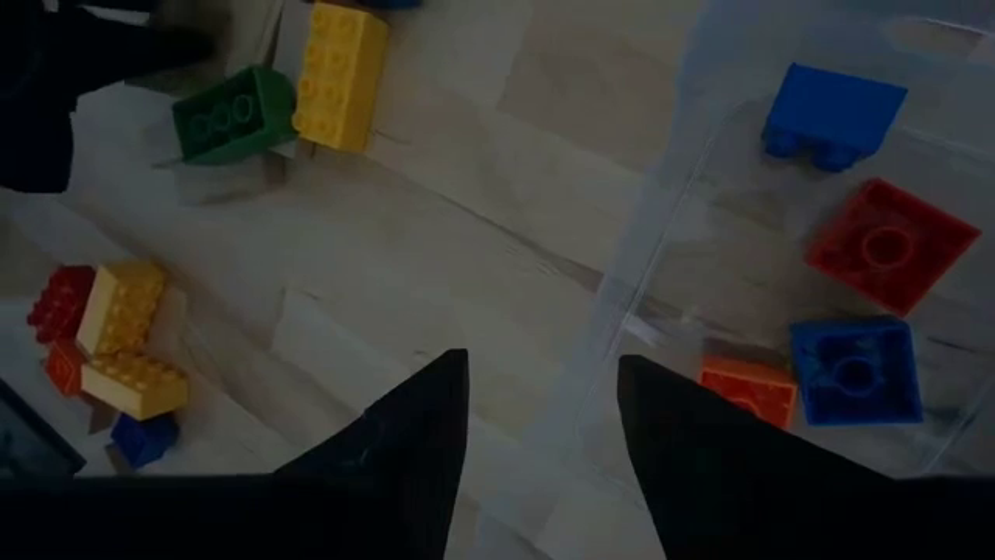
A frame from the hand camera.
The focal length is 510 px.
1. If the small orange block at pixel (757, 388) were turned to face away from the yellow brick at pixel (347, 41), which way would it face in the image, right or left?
right
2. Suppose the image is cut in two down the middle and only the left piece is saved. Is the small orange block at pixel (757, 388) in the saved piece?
no
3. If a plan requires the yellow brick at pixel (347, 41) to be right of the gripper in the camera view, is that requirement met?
no
